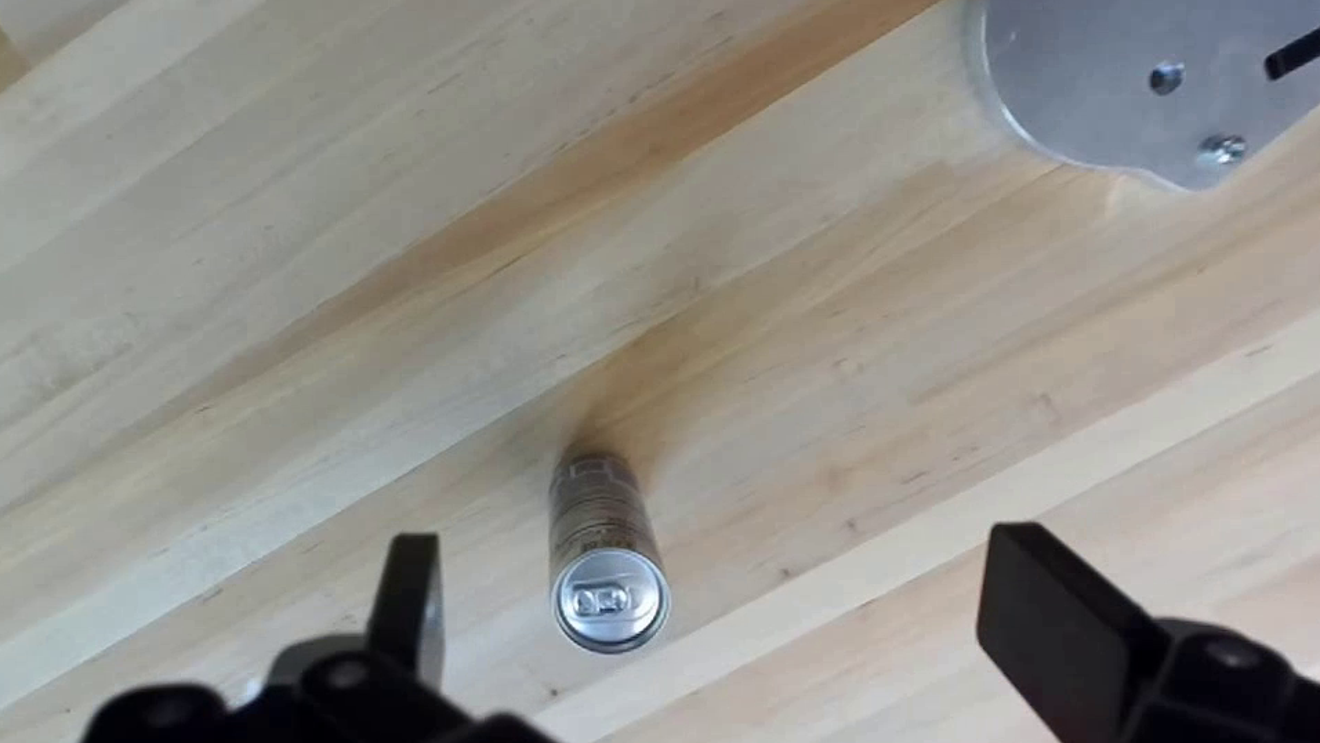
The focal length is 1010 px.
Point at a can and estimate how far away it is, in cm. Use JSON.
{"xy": [606, 577], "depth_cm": 42.6}
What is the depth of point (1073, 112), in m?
0.47
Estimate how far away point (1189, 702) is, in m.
0.11
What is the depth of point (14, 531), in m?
0.56
